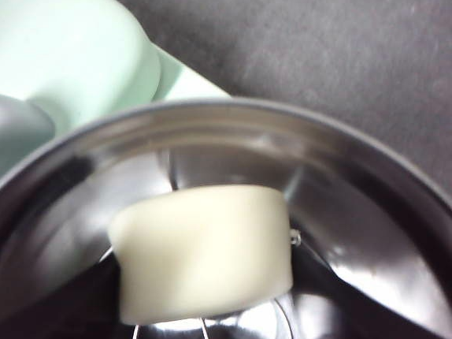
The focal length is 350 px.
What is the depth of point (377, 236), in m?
0.099
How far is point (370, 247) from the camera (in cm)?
10.2
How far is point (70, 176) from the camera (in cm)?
9.8
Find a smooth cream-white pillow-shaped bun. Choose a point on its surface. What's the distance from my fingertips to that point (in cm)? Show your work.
Where the fingertips would meet: at (209, 257), depth ≈ 12.3 cm
Smooth cream-white pillow-shaped bun: at (204, 251), depth ≈ 9.6 cm
Ahead = object depth − fingertip depth = 9.6 − 12.3 = -2.7 cm
Right of the fingertips ≈ -0.2 cm
Down from the fingertips ≈ -0.8 cm
Total distance = √(ahead² + right² + down²) = √((-2.7)² + (-0.2)² + (-0.8)²) = 2.8 cm
